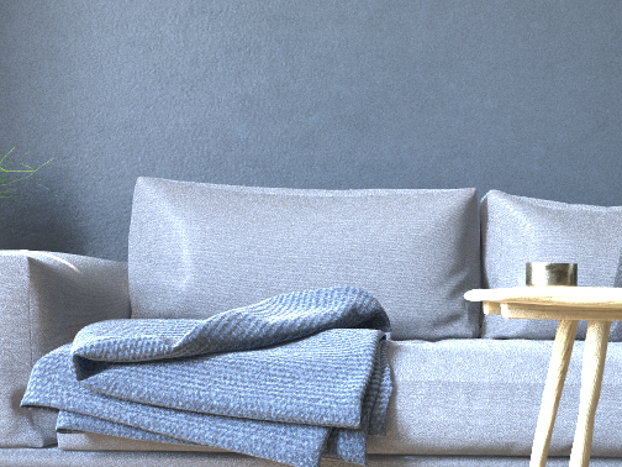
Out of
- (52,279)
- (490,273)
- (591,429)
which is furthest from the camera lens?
(490,273)

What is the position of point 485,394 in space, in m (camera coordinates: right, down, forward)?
(0.33, 0.30, 2.06)

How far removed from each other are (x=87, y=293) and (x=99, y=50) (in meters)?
0.92

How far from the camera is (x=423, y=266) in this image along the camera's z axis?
8.64 ft

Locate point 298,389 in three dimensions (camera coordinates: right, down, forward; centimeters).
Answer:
(-2, 28, 202)

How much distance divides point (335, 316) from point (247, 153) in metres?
0.89

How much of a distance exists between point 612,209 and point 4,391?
1505 mm

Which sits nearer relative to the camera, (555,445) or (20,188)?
(555,445)

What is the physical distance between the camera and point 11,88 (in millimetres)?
3062

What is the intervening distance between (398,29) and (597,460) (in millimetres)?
1436

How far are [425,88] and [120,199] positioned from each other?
892 millimetres

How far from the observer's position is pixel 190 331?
6.80 feet

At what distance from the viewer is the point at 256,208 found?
106 inches

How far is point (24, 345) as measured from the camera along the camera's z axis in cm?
213

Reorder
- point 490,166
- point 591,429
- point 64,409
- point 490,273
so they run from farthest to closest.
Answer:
point 490,166, point 490,273, point 64,409, point 591,429

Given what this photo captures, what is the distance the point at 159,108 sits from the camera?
3049 mm

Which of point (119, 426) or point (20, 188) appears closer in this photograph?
point (119, 426)

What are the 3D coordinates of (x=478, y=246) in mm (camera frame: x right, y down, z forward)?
(423, 33, 2750)

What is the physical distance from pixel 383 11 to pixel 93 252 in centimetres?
104

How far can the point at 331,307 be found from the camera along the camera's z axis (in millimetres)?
2312

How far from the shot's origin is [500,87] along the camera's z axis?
303cm

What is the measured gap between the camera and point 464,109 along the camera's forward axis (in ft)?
9.93

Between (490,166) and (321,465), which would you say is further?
(490,166)
